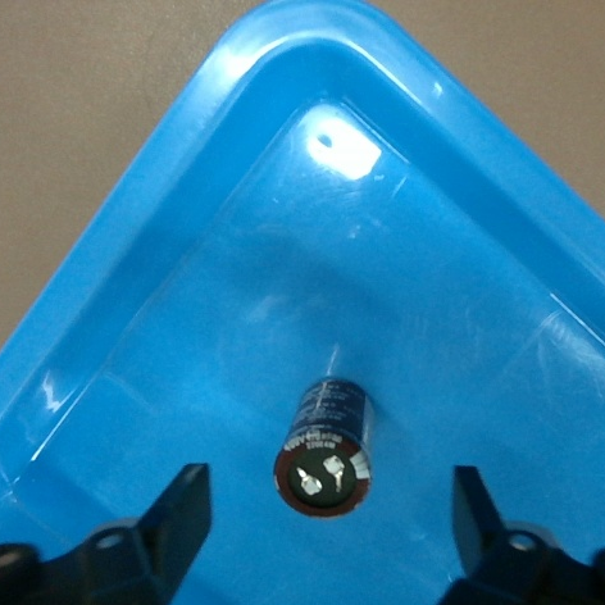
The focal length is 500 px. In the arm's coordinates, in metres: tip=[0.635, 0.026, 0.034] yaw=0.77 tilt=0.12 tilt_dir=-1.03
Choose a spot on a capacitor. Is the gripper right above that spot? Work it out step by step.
Capacitor: at (328, 442)
Going straight down, the gripper lands at: (330, 500)
Gap right in the image ≈ 0.001 m
Gap up in the image ≈ 0.025 m
Image right, in the arm's axes = (cos(yaw), sin(yaw)) = (cos(0.77), sin(0.77)) = (0.718, 0.696)
Image up, in the arm's axes = (-sin(yaw), cos(yaw)) = (-0.696, 0.718)
Move = gap right × image right + gap up × image up = 0.001 × (0.718, 0.696) + 0.025 × (-0.696, 0.718) = (-0.017, 0.019) m
Target = tip + move = (0.635, 0.026) + (-0.017, 0.019) = (0.618, 0.045) m
Distance to move = √((-0.017)² + 0.019²) = 0.025 m
Lined up (within 0.02 m)? 0.025 ≥ 0.02, so no
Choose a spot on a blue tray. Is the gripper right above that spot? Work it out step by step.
Blue tray: at (139, 256)
Going straight down, the gripper lands at: (330, 500)
Gap right in the image ≈ -0.066 m
Gap up in the image ≈ 0.080 m
Image right, in the arm's axes = (cos(yaw), sin(yaw)) = (cos(0.77), sin(0.77)) = (0.718, 0.696)
Image up, in the arm's axes = (-sin(yaw), cos(yaw)) = (-0.696, 0.718)
Move = gap right × image right + gap up × image up = -0.066 × (0.718, 0.696) + 0.080 × (-0.696, 0.718) = (-0.103, 0.012) m
Target = tip + move = (0.635, 0.026) + (-0.103, 0.012) = (0.532, 0.038) m
Distance to move = √((-0.103)² + 0.012²) = 0.104 m
Lined up (within 0.02 m)? 0.104 ≥ 0.02, so no
